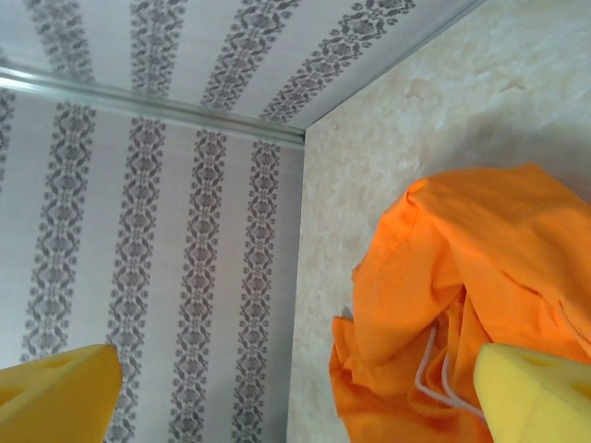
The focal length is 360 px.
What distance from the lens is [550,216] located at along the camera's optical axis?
0.25 m

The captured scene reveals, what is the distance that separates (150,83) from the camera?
0.70 m

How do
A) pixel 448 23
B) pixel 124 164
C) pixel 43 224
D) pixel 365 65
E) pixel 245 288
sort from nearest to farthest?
1. pixel 448 23
2. pixel 365 65
3. pixel 43 224
4. pixel 124 164
5. pixel 245 288

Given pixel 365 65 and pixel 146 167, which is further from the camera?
pixel 146 167

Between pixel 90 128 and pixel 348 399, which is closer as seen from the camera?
pixel 348 399

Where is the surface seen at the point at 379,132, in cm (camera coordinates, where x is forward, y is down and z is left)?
(56.9, -14.6, -13.1)

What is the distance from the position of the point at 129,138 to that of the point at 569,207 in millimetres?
756

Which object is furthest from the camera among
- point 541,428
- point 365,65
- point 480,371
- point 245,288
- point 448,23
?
point 245,288

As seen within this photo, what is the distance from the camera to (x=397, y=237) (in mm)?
401

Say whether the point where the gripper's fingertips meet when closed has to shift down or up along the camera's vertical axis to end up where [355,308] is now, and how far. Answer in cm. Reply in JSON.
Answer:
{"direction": "down", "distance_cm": 7.3}

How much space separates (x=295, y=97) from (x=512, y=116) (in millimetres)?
450

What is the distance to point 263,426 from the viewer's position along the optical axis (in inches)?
32.08

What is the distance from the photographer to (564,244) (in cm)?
24.7

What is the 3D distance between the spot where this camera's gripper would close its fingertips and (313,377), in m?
0.65

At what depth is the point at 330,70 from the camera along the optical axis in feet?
2.05

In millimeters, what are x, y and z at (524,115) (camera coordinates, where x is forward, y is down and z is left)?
(349, -106, -221)

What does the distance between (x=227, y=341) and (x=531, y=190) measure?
683 millimetres

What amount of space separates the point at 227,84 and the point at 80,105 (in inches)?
11.94

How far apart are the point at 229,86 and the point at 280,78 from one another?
0.349ft

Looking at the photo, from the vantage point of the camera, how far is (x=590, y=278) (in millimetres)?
238

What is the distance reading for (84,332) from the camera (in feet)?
2.27

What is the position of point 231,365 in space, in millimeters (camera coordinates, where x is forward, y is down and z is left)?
(800, 308, 142)

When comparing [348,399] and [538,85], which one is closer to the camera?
[538,85]

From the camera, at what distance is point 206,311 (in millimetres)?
789

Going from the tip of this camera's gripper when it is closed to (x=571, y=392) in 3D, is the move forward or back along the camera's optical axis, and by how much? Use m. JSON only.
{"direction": "back", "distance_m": 0.027}

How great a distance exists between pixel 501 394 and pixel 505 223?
0.705 feet

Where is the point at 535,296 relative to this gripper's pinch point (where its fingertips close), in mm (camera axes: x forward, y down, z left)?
(167, 16, -172)
